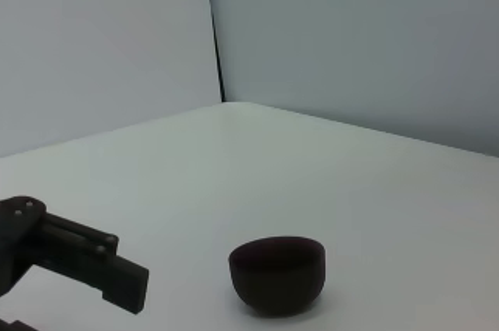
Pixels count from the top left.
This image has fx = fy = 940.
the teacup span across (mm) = 48
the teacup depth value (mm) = 469
